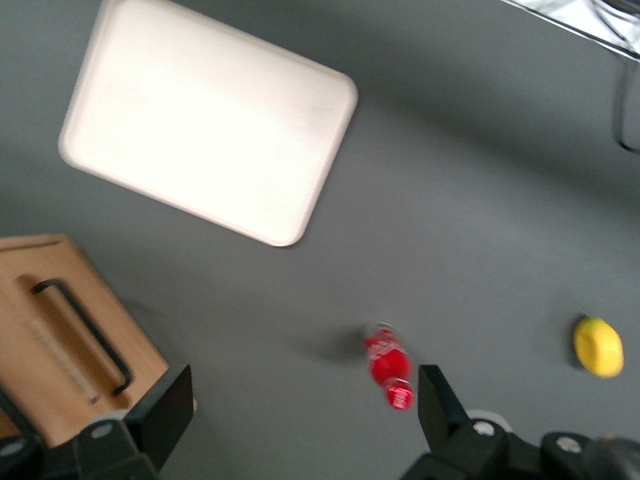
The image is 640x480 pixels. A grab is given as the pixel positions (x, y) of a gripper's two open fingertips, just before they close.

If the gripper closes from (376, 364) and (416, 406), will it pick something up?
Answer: Yes

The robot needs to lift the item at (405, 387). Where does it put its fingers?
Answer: [[369, 401], [415, 361]]

